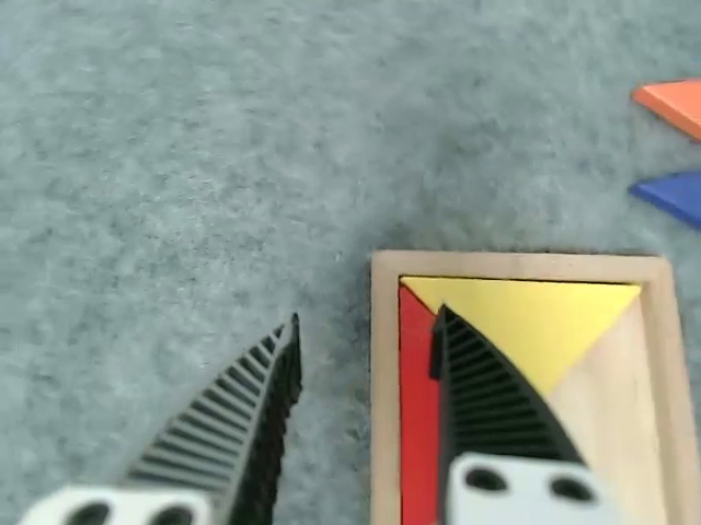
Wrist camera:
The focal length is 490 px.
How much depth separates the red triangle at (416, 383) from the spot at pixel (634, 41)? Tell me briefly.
4 cm, approximately.

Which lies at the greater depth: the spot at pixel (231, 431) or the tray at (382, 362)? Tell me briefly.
The tray at (382, 362).

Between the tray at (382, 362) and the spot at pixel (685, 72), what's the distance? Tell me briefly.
Roughly 18 cm in a straight line.

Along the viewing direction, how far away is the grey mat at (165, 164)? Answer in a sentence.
The camera is 19 cm from the grey mat at (165, 164).

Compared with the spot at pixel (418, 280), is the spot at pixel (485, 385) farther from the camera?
no

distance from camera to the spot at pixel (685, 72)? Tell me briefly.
Depth: 21 cm.

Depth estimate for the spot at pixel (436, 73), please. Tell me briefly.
Looks like 21 cm.

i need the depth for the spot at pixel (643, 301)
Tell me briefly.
Somewhere near 19 cm.

